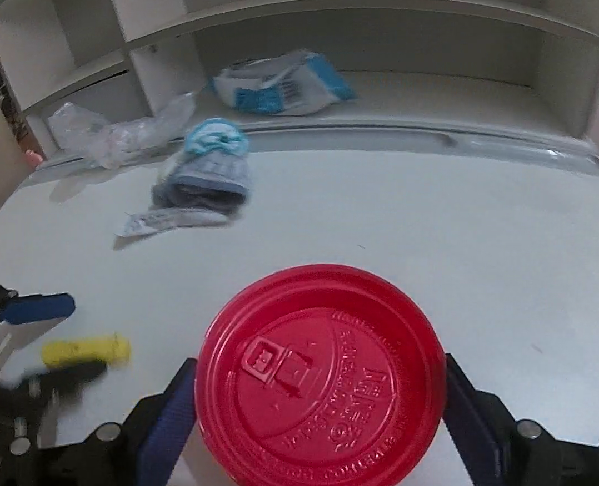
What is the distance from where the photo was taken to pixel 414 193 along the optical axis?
282 millimetres

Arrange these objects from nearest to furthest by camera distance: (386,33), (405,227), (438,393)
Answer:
(438,393)
(405,227)
(386,33)

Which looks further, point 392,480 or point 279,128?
point 279,128

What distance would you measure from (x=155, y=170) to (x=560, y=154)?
18.17 inches

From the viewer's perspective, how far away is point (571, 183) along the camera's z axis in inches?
10.12

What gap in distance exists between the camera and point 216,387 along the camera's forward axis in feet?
0.330

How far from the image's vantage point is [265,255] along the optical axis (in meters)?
0.261

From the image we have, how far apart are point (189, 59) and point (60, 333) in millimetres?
378

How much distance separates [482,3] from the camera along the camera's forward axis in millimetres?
226

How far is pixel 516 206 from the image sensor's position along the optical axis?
0.250 metres

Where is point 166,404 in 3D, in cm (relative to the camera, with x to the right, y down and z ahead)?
(-3.8, 4.4, 8.3)

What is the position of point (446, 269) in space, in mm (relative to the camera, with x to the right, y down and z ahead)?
(102, 17, 222)

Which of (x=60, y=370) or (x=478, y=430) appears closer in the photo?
(x=478, y=430)

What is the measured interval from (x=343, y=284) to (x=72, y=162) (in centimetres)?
52.6

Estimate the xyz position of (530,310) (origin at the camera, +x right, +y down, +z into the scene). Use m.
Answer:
(0.152, 0.042, 0.184)

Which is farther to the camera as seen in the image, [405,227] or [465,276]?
[405,227]

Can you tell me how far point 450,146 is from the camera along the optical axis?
1.053ft

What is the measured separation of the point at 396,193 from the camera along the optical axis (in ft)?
0.934

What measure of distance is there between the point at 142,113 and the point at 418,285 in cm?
36.5

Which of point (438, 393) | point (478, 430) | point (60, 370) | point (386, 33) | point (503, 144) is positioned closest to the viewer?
point (478, 430)

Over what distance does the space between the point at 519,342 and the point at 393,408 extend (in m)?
0.128

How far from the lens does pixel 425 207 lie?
0.879 ft

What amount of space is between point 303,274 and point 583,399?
18.5 centimetres
